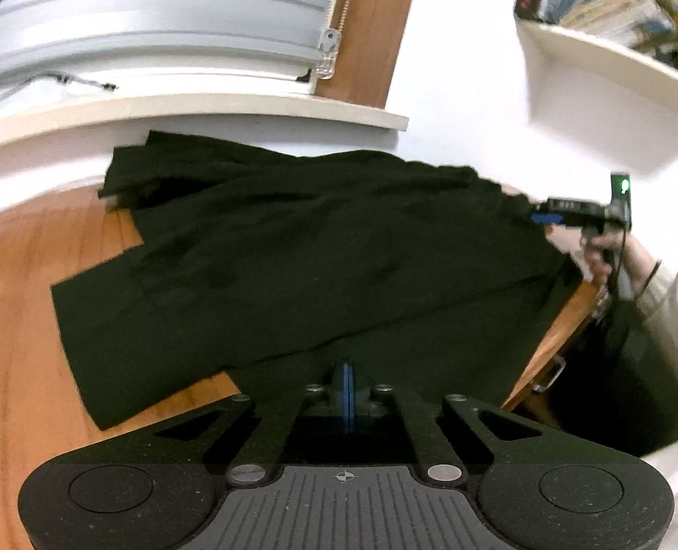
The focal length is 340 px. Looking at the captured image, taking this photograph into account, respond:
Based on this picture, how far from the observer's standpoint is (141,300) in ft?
0.583

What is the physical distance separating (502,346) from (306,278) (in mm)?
148

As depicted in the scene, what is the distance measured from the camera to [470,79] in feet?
1.968

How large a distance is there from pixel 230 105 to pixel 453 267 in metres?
0.309

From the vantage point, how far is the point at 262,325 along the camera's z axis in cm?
18.7

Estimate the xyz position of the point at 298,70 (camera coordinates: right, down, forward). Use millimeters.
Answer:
(-70, -348, 492)

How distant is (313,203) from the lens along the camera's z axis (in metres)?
0.321

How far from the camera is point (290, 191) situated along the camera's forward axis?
1.102ft

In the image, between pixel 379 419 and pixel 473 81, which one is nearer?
pixel 379 419

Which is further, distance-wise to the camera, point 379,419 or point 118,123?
point 118,123

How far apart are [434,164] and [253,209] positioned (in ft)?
1.645

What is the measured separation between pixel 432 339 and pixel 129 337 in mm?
185

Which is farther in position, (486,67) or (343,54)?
(486,67)

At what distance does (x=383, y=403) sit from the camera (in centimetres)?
9.9

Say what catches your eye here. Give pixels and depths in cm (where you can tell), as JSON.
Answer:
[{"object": "black garment", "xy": [303, 265], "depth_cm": 24.2}, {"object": "wooden tabletop", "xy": [21, 301]}, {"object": "window sill", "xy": [195, 109]}]

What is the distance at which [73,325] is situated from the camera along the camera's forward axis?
0.149m

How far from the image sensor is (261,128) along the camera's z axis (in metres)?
0.432

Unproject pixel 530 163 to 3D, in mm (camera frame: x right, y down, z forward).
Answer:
(563, -338, 842)
